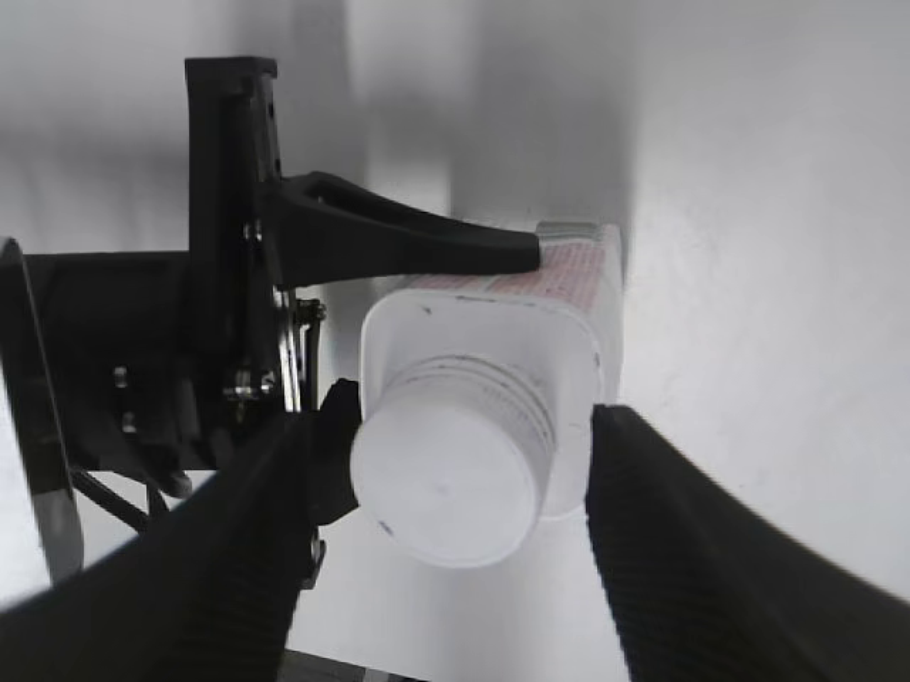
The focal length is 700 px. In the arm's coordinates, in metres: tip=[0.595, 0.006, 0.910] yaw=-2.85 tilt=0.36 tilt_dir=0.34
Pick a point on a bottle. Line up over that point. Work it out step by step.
Bottle: at (485, 370)
Going straight down, the gripper lands at: (472, 425)
Gap right in the picture: about -0.002 m
Gap up in the picture: about 0.004 m
Picture right, in the arm's axes = (cos(yaw), sin(yaw)) = (cos(-2.85), sin(-2.85)) = (-0.958, -0.287)
Picture up, in the arm's axes = (-sin(yaw), cos(yaw)) = (0.287, -0.958)
Move = gap right * picture right + gap up * picture up = -0.002 * (-0.958, -0.287) + 0.004 * (0.287, -0.958) = (0.003, -0.003) m
Goal = tip + move = (0.595, 0.006) + (0.003, -0.003) = (0.598, 0.003) m
Distance to move = sqrt(0.003^2 + (-0.003)^2) = 0.004 m
Already lined up (within 0.02 m)? 0.004 < 0.02, so yes
